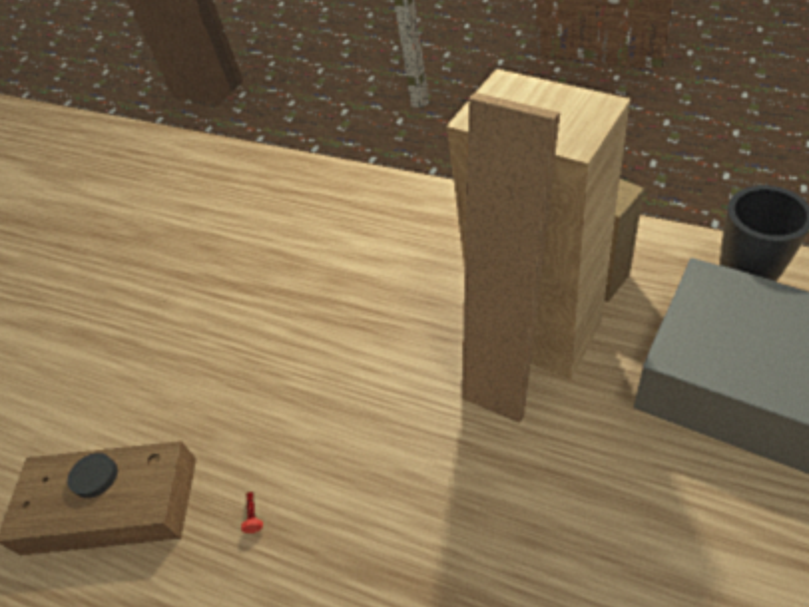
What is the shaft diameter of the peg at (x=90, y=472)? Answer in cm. 3.1
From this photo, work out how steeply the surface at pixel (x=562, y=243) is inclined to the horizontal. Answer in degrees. 90
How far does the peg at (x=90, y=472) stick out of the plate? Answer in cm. 0.8
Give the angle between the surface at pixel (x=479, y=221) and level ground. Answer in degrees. 78
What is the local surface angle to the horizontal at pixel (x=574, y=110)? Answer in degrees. 0
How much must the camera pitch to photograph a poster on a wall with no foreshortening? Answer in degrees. 49
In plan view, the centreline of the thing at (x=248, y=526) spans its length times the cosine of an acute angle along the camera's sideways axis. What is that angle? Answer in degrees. 78
